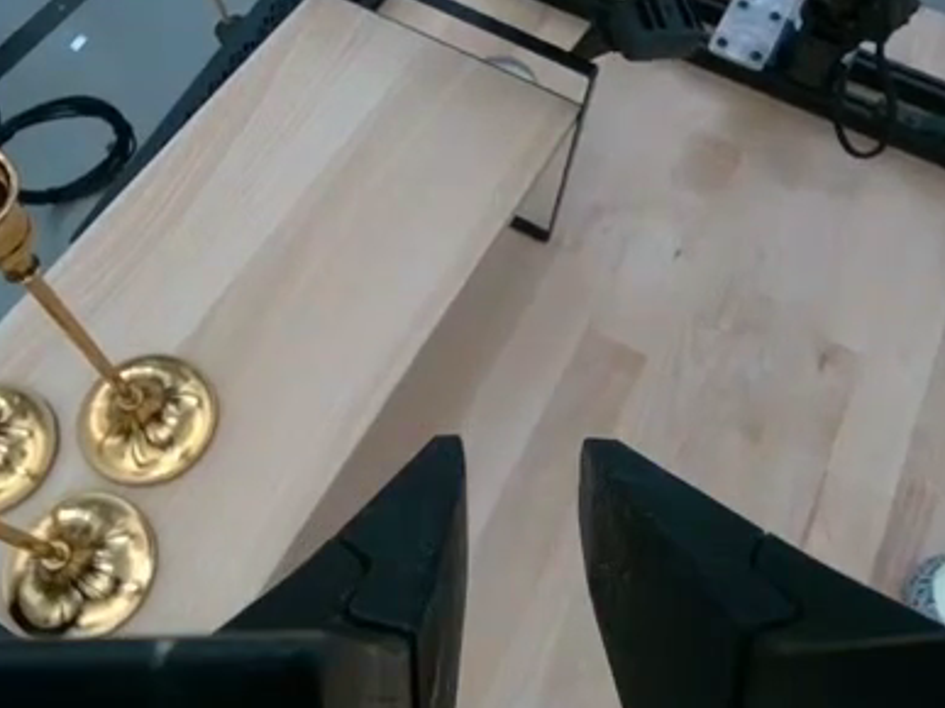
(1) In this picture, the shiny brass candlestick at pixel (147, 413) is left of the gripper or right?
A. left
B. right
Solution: A.
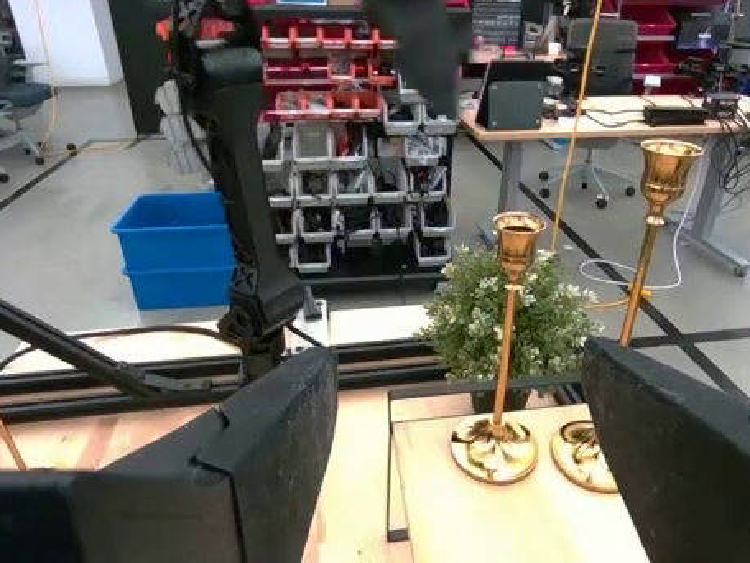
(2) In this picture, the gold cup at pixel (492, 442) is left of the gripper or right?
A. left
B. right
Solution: B.
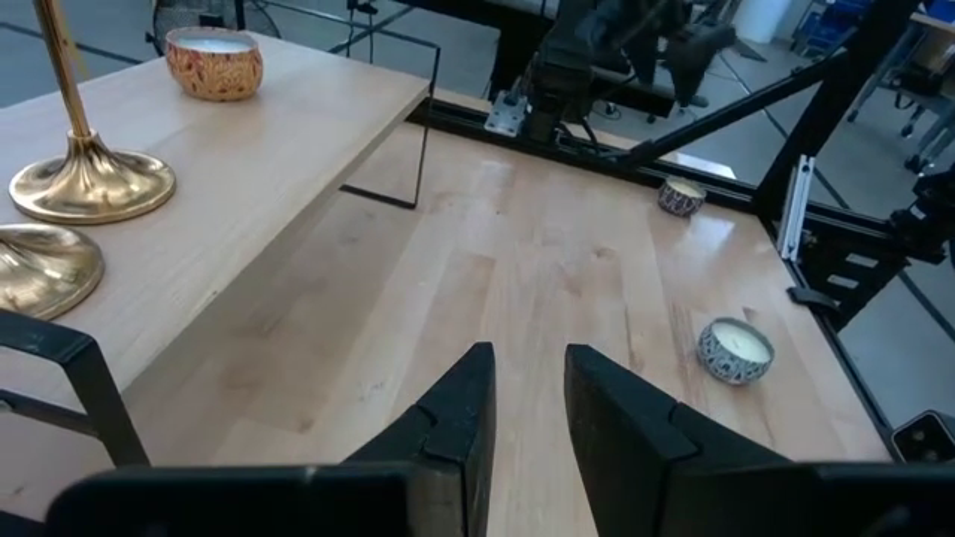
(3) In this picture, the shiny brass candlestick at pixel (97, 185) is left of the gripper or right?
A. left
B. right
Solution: A.
